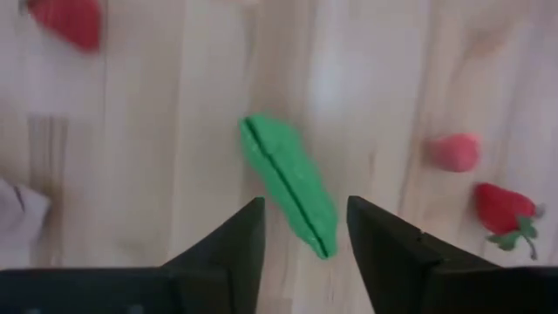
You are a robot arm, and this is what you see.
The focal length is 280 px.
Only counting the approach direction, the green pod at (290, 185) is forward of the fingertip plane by 5cm.
